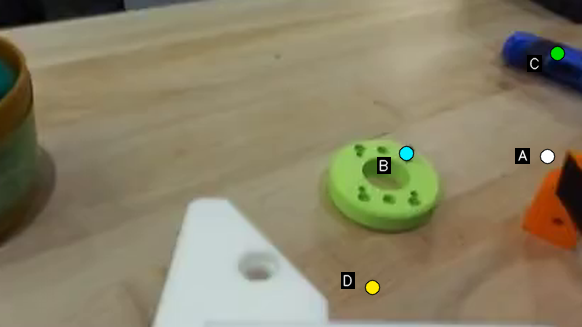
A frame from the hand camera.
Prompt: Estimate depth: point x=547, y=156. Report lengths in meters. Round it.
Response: 0.47 metres

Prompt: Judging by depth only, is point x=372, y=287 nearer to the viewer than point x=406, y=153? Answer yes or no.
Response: yes

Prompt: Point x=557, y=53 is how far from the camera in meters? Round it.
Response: 0.56 metres

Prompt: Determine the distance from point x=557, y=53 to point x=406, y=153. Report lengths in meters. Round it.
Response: 0.27 metres

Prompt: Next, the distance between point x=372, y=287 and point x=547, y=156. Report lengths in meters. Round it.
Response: 0.24 metres

